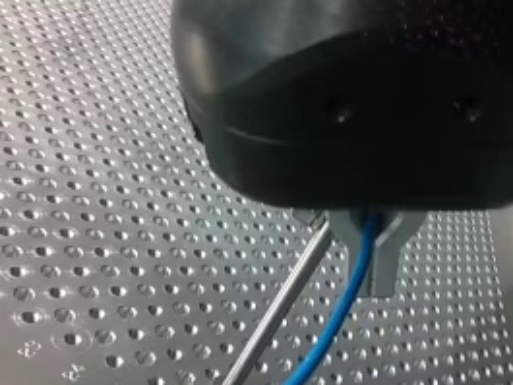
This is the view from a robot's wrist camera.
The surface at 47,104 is 0 cm above the table.
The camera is 20 cm above the table.
